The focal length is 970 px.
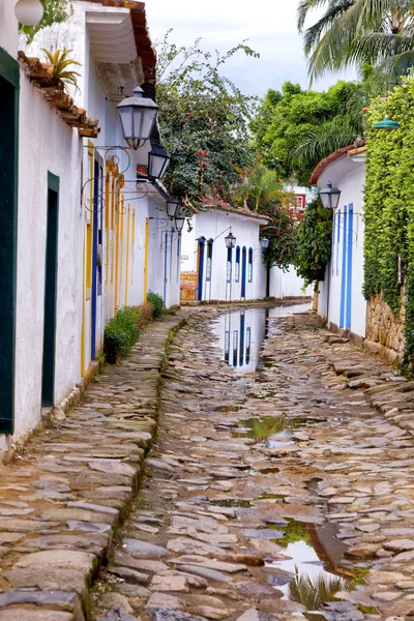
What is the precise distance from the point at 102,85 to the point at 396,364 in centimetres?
572

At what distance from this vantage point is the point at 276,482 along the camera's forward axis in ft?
25.2

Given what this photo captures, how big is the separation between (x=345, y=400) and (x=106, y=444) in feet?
17.4

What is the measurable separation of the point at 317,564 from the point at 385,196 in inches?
410

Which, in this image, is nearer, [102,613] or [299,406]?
[102,613]

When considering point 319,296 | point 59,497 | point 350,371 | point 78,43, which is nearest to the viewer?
point 59,497

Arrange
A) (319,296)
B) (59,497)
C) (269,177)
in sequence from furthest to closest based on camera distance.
1. (269,177)
2. (319,296)
3. (59,497)

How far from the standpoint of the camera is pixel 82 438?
7816 millimetres

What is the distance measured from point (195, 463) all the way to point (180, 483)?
2.99 feet

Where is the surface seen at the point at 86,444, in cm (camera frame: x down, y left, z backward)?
(104, 94, -754)

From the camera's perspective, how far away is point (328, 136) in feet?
97.6

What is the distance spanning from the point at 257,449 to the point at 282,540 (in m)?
3.03

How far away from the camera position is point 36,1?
20.0 ft

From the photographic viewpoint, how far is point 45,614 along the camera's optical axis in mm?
3760

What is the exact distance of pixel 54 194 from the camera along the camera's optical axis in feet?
27.8

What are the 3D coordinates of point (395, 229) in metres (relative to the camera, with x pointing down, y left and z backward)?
(-1.17, -2.71, -13.91)

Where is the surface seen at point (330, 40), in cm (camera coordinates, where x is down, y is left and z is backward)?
(-741, -340, -2662)

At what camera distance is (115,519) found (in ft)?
18.0

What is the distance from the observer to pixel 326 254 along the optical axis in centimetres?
2497

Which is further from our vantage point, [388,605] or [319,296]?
[319,296]

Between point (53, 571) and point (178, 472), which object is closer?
point (53, 571)

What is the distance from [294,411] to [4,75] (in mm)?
6512

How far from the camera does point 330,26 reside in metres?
27.9
